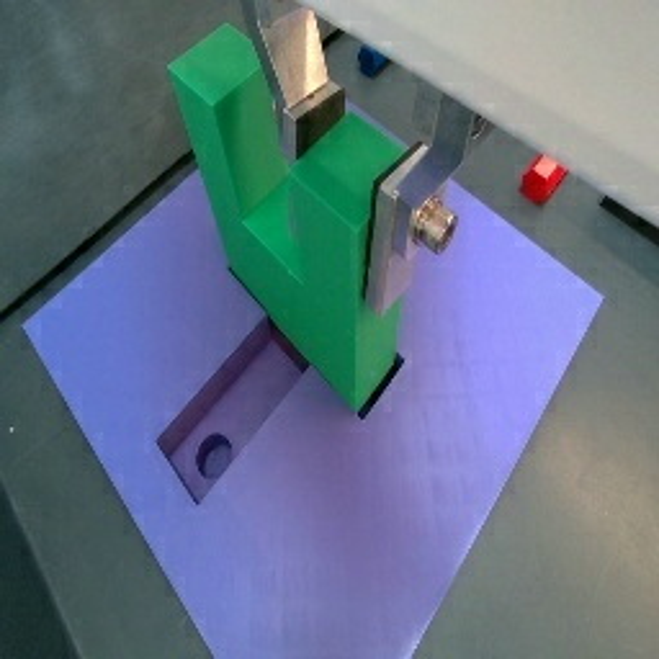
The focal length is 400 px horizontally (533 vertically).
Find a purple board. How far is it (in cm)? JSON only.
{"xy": [333, 534], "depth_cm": 17.7}
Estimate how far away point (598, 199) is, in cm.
31.9
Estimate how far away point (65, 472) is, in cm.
24.6
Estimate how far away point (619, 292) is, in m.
0.28
